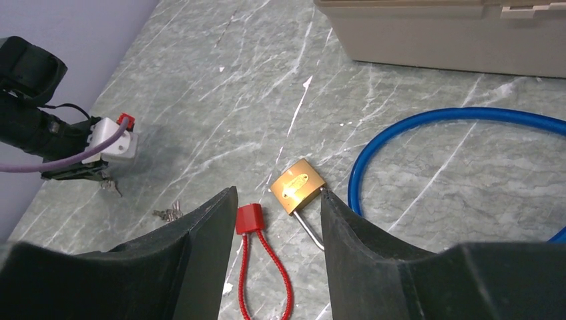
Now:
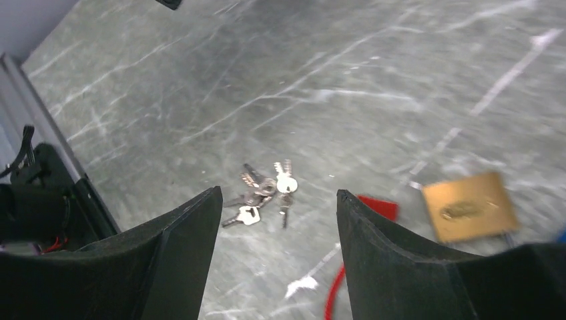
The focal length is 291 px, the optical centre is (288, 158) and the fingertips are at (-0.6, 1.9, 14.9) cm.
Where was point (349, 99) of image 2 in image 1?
[221, 159]
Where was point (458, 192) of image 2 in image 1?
[287, 179]
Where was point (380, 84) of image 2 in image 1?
[235, 143]
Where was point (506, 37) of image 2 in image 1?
[290, 89]
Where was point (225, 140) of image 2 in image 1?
[154, 220]
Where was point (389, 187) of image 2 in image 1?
[256, 198]
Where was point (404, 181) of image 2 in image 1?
[263, 190]
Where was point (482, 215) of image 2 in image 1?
[305, 184]
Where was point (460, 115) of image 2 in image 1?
[281, 139]
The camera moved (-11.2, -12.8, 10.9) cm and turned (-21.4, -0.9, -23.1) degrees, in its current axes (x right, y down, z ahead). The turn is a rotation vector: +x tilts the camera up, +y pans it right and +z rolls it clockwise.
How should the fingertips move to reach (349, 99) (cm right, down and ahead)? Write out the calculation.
In image 1: (221, 159)
Lens distortion: small
Without the rotation = (221, 159) rotated by (21.4, 0.9, 23.1) degrees = (248, 19)
Parallax in x = 248 - 349 = -101 px
Pixels from centre = 248 - 288 = -40 px
Depth = (focal length * move right - pixels from centre * move ahead) / parallax = (291 * (-11.2) - (-40) * 10.9) / (-101) = (-3259.2 - (-436)) / (-101) = -2823.2 / (-101) = 28.0 cm
Right of the camera ≈ 5.9 cm
Down from the camera ≈ -5.8 cm
Offset = (right, down, depth) - fingertips = (5.9, -5.8, 28.0) - (-0.6, 1.9, 14.9) = (6.5, -7.7, 13.1) cm
Would closing now pinch that exact spot? no
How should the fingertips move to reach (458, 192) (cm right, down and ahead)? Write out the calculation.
In image 1: (287, 179)
Lens distortion: small
Without the rotation = (287, 179) rotated by (21.4, 0.9, 23.1) degrees = (306, 69)
Parallax in x = 306 - 458 = -152 px
Pixels from centre = 306 - 288 = 18 px
Depth = (focal length * move right - pixels from centre * move ahead) / parallax = (291 * (-11.2) - 18 * 10.9) / (-152) = (-3259.2 - 196.2) / (-152) = -3455.4 / (-152) = 22.7 cm
Right of the camera ≈ 13.4 cm
Down from the camera ≈ 2.7 cm
Offset = (right, down, depth) - fingertips = (13.4, 2.7, 22.7) - (-0.6, 1.9, 14.9) = (14.0, 0.8, 7.8) cm
Would closing now pinch that exact spot? no
